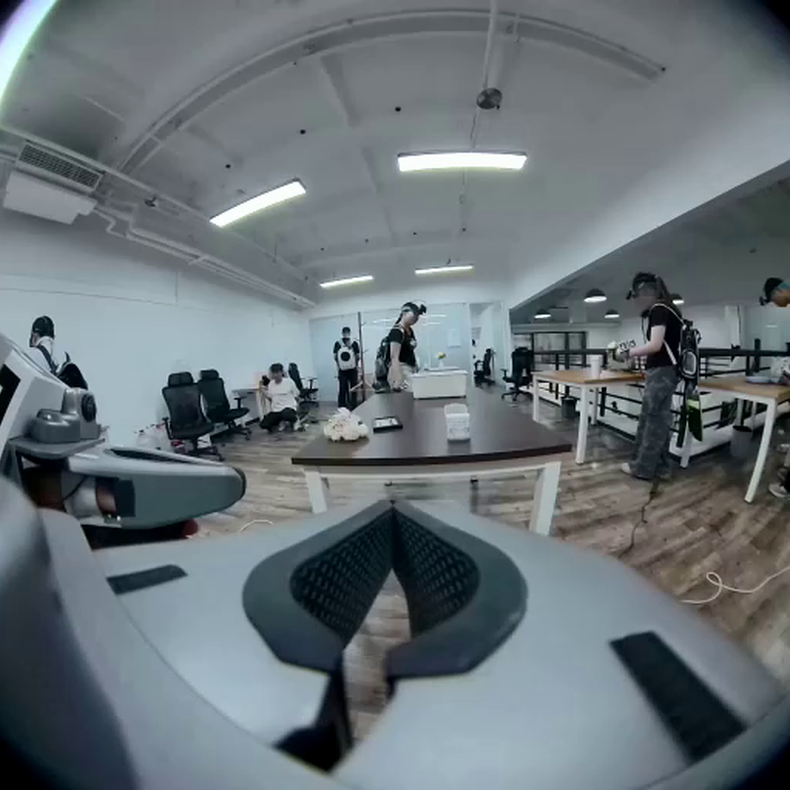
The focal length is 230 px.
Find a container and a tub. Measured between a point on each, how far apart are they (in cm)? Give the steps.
Container: pixel (459, 420), depth ≈ 68.2 cm
Tub: pixel (446, 384), depth ≈ 139.4 cm
Difference across the image ≈ 16.4 cm
Depth difference = 139.4 - 68.2 = 71.2 cm
Straight-line distance = √(difference across the image² + depth difference²) = √(16.4² + 71.2²) = 73.1 cm
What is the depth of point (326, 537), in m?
0.072
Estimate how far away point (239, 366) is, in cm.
391.4
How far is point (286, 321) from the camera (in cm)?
537.9
